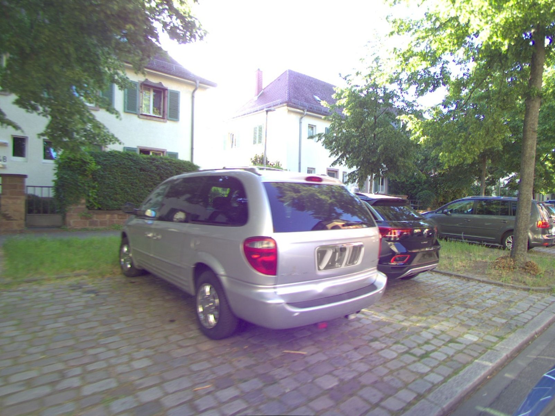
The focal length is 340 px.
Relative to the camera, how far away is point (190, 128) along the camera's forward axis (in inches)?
656

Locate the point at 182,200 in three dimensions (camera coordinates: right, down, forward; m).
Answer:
(-1.17, -0.09, 4.25)

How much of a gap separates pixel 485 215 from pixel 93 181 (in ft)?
40.2

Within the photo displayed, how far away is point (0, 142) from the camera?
12.1 meters

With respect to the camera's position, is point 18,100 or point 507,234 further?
point 507,234

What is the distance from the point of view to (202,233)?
3.62 metres

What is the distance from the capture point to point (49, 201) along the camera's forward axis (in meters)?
11.9

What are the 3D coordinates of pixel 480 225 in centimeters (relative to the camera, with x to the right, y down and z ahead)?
(654, 54, 1110)

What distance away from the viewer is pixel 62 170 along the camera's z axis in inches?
394

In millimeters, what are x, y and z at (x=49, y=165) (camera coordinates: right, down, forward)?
(-8637, -1563, 13049)

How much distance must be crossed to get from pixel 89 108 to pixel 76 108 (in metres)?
0.23

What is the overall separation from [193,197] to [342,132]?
970 cm

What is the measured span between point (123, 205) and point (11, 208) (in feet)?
20.2

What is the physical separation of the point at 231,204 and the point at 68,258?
4434mm

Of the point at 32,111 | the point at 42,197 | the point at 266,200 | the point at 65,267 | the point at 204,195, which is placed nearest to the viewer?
the point at 266,200

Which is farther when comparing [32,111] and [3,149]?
[3,149]

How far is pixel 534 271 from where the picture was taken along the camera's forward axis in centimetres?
671

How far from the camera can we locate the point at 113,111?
245 inches

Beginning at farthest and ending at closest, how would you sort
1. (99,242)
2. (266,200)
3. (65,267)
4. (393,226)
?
(99,242) → (65,267) → (393,226) → (266,200)

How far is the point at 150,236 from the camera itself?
4.78m

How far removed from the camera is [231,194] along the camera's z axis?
3452mm

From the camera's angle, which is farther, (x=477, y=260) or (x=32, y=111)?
(x=477, y=260)

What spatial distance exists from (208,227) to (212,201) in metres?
0.28
